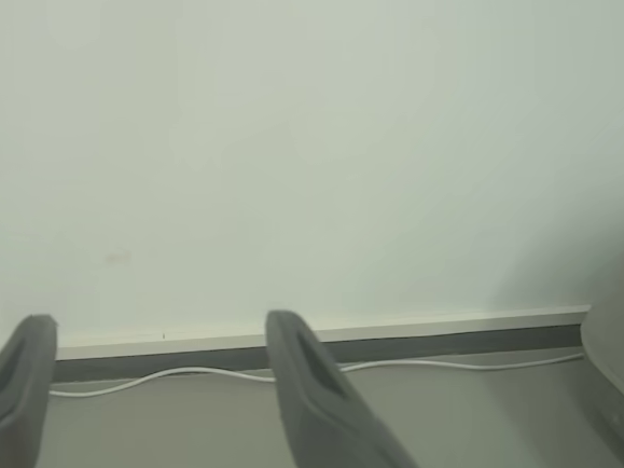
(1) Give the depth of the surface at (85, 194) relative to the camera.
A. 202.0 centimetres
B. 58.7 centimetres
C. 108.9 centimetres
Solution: B
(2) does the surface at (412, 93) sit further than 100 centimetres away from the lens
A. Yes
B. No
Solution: B
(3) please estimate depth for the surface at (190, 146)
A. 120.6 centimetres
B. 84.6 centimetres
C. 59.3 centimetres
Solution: C
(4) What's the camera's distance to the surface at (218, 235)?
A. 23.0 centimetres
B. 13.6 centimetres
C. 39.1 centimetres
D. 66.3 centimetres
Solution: D
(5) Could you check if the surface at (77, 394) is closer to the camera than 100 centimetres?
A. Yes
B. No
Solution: A
